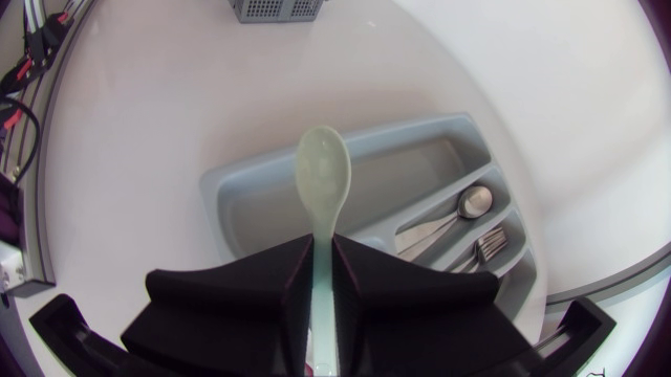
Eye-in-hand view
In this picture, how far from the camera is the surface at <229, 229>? 6.9 inches
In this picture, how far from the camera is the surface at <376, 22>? 18.5 inches
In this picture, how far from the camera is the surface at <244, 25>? 12.1 inches
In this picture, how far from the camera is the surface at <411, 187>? 10.7 inches
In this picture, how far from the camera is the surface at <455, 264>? 9.4 inches
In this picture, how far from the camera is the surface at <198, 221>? 7.1 inches
